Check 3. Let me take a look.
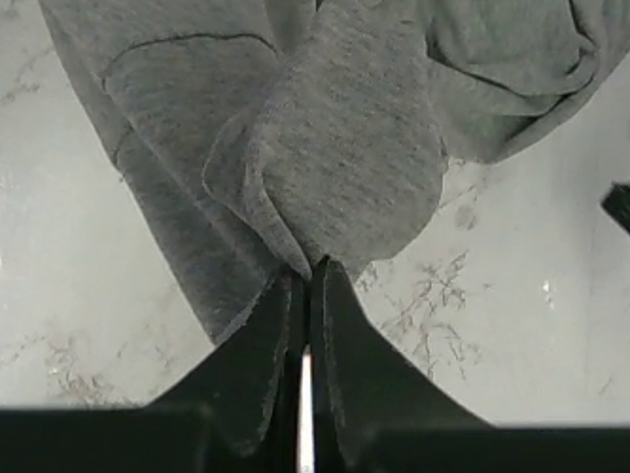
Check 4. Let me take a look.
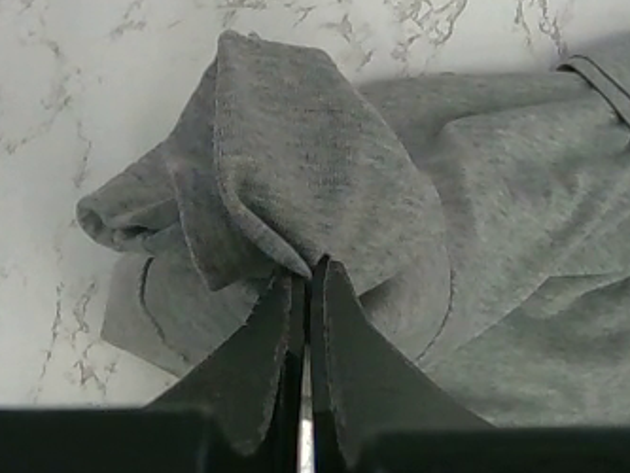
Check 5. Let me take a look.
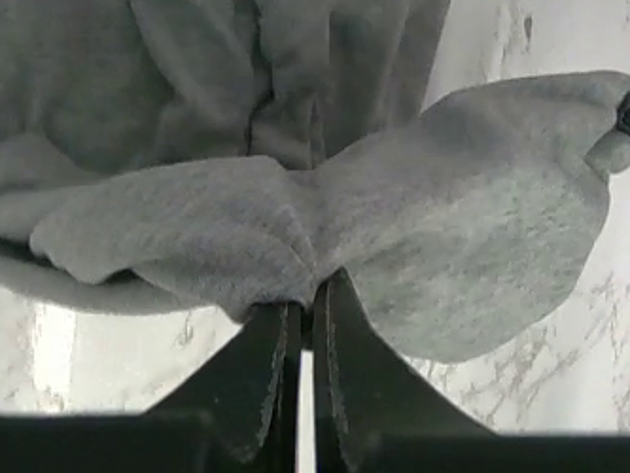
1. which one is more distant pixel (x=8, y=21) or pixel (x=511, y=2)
Between pixel (x=8, y=21) and pixel (x=511, y=2), the more distant from the lens is pixel (x=511, y=2).
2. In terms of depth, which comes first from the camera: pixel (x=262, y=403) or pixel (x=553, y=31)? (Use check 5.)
Of pixel (x=262, y=403) and pixel (x=553, y=31), the lower depth value goes to pixel (x=262, y=403).
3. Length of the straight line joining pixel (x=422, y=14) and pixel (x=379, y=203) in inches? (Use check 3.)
The vector from pixel (x=422, y=14) to pixel (x=379, y=203) has a length of 8.4 inches.
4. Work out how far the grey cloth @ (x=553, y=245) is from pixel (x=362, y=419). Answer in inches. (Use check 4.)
Measured in 3D, the distance from the grey cloth @ (x=553, y=245) to pixel (x=362, y=419) is 11.7 inches.
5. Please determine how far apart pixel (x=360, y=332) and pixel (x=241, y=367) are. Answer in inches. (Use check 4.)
Pixel (x=360, y=332) and pixel (x=241, y=367) sit about 0.8 inches from each other.
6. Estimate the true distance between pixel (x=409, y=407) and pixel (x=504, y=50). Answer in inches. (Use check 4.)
The segment joining pixel (x=409, y=407) and pixel (x=504, y=50) has a length of 14.0 inches.
